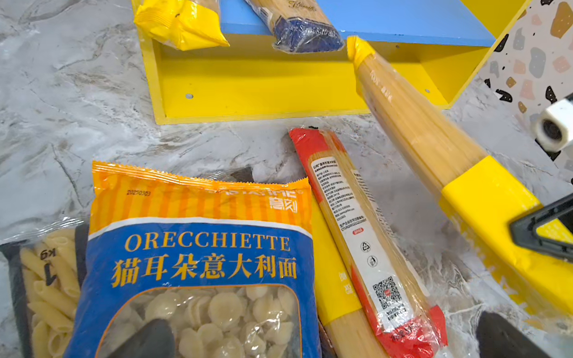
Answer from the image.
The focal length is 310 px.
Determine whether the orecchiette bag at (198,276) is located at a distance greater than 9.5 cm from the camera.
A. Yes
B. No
A.
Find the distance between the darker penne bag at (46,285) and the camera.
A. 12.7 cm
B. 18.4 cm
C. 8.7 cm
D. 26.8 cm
D.
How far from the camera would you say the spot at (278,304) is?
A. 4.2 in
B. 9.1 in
B.
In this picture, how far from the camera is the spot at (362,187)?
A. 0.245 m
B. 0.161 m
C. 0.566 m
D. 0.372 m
D.
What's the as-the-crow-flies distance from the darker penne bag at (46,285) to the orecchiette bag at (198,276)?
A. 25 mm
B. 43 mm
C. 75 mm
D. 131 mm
D.
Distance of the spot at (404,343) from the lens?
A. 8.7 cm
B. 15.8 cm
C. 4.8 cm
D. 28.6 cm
D.
